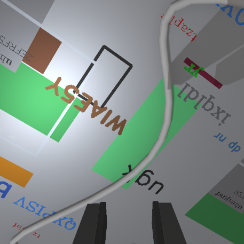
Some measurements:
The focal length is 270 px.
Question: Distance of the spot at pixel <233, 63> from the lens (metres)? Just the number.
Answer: 0.169

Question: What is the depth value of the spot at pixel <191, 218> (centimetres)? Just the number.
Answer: 22.6

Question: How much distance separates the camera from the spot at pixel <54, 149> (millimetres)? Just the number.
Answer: 202

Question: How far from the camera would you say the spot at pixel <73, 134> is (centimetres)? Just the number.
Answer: 19.6

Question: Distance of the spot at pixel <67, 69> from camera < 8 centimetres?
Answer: no

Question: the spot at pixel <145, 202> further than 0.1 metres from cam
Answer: yes

